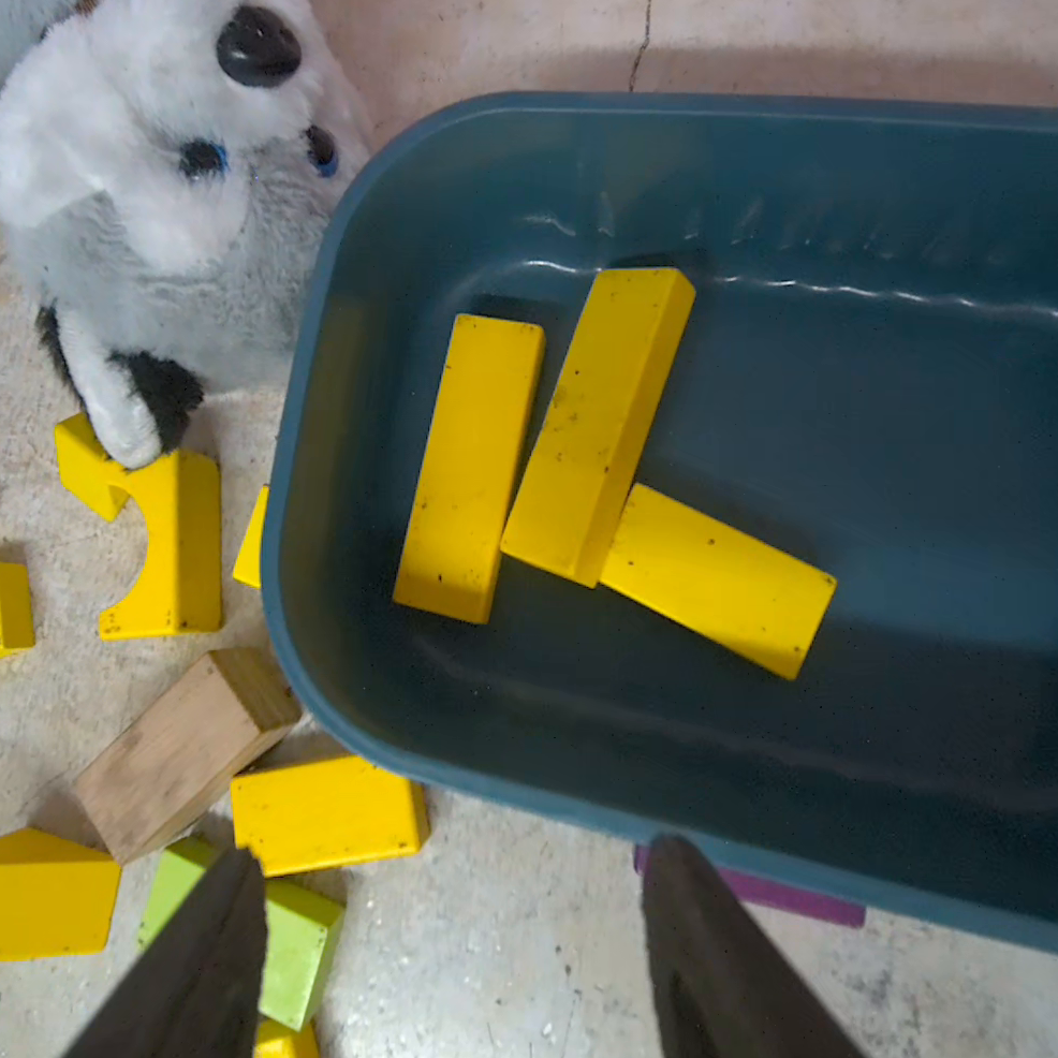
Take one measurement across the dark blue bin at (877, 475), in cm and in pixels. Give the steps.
True size ≈ 16.2 cm
Opposite edges: (856, 898), (897, 105)
Size in the image = √((897 − 856)² + (898 − 105)²) = 794 px
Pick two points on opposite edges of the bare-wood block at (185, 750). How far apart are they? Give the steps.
True size ≈ 3.3 cm
Opposite edges: (147, 710), (223, 790)
Size in the image = √((223 − 147)² + (790 − 710)²) = 110 px
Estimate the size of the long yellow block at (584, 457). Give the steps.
True size ≈ 8.9 cm
Opposite edges: (546, 569), (648, 271)
Size in the image = √((648 − 546)² + (569 − 271)²) = 315 px
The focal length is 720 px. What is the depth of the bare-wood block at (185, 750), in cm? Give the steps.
Depth = focal length × true size ÷ size in the image = 720 × 3.3 ÷ 110 = 21.6 cm
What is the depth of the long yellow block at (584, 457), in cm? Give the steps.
Depth = focal length × true size ÷ size in the image = 720 × 8.9 ÷ 315 = 20.3 cm
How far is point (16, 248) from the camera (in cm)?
20.3
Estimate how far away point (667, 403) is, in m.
0.229
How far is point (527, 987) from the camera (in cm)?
21.5
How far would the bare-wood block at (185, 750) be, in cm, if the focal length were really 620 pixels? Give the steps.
Depth = focal length × true size ÷ size in the image = 620 × 3.3 ÷ 110 = 18.6 cm
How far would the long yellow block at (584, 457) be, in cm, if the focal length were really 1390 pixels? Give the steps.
Depth = focal length × true size ÷ size in the image = 1390 × 8.9 ÷ 315 = 39.3 cm
